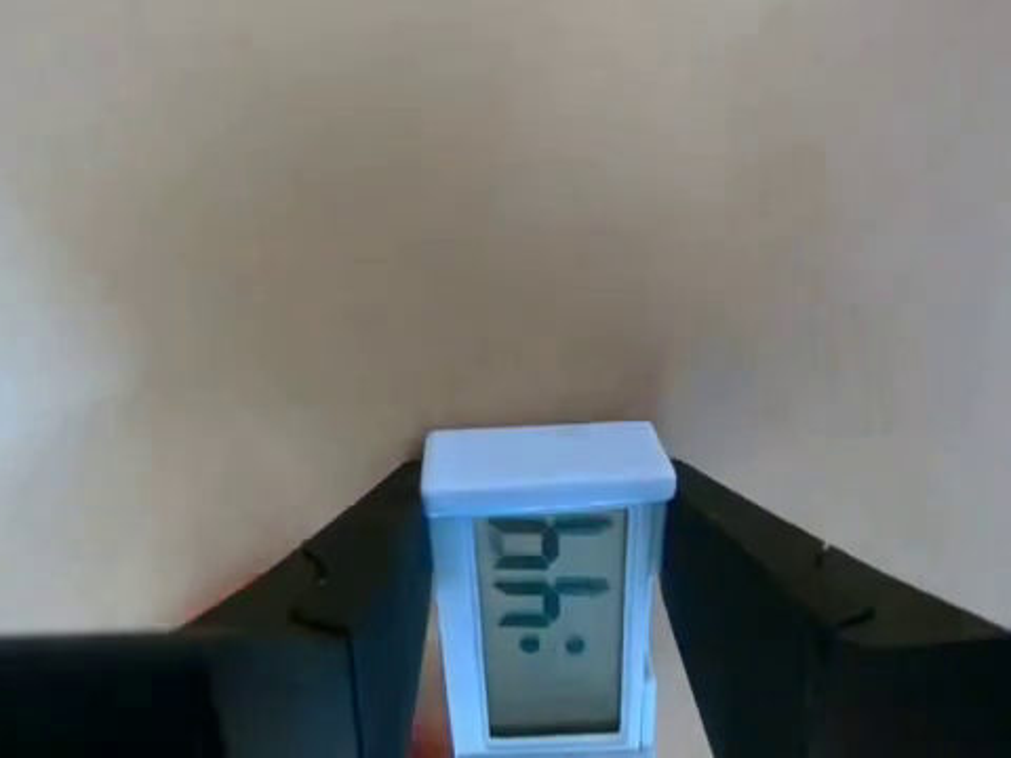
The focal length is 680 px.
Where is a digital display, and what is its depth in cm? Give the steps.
Location: (546, 556)
Edges: (484, 629), (623, 621)
Size in the image = sqrt((623 - 484)^2 + (629 - 621)^2) = 139 px
Real size: about 2.0 cm
Distance = focal length * real size / size in the image = 680 * 2.0 / 139 = 9.8 cm
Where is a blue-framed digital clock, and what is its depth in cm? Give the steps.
Location: (546, 495)
Edges: (437, 589), (651, 589)
Size in the image = 651 - 437 = 214 px
Real size: about 3.1 cm
Distance = focal length * real size / size in the image = 680 * 3.1 / 214 = 9.9 cm
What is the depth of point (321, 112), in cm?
8.8
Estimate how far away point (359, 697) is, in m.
0.064
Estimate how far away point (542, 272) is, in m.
0.099
